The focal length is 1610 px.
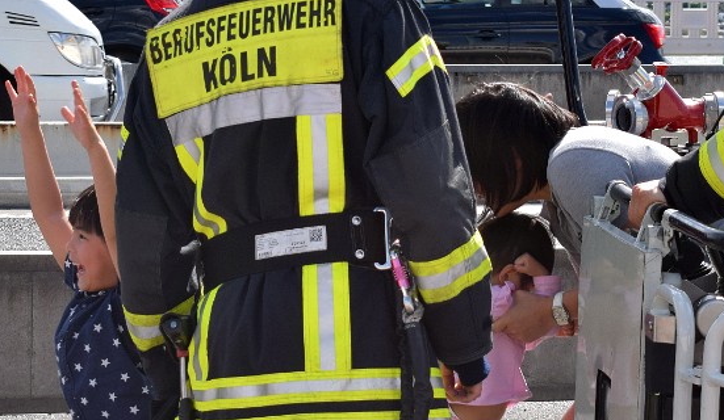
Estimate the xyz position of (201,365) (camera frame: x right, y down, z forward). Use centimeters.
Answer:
(-29, 29, 301)

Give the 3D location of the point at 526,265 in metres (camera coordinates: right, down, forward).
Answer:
(0.41, 0.14, 4.06)

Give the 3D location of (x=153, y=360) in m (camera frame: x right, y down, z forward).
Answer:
(-0.41, 0.30, 3.27)

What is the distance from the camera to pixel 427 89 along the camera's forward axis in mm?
2912

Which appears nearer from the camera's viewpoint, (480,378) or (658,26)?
(480,378)

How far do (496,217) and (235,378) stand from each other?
1268mm

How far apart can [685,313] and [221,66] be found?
3.14ft

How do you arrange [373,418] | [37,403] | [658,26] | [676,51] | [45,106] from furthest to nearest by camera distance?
[676,51], [658,26], [45,106], [37,403], [373,418]

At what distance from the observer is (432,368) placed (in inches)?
116

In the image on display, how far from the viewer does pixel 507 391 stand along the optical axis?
4012mm

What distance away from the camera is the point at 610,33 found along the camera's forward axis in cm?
1583

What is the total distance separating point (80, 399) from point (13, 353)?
5.55 ft

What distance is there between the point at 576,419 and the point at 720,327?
815mm

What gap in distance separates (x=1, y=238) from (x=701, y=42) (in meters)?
13.1

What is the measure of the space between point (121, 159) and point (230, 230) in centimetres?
32

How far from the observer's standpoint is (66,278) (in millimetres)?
4027

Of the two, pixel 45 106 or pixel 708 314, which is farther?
pixel 45 106

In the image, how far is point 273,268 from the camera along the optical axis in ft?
9.65

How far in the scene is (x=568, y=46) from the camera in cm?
413

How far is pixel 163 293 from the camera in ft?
10.4

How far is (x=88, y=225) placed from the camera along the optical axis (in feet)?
13.0

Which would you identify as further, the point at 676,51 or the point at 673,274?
the point at 676,51

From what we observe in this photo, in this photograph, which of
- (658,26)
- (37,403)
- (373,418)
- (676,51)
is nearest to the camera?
(373,418)
